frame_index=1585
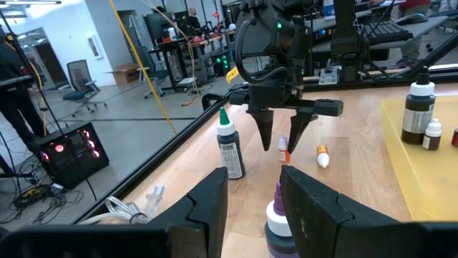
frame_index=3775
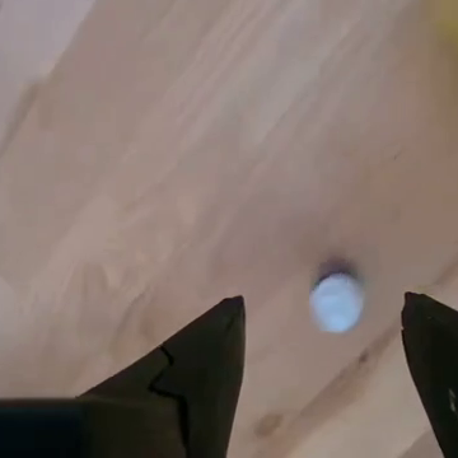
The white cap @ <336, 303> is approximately 0.8 in in width.
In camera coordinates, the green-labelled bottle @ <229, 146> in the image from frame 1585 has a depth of 14.1 in.
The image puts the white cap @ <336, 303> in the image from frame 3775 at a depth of 5.8 in.
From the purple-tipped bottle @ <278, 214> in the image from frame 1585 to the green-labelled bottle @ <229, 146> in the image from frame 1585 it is 6.4 in.
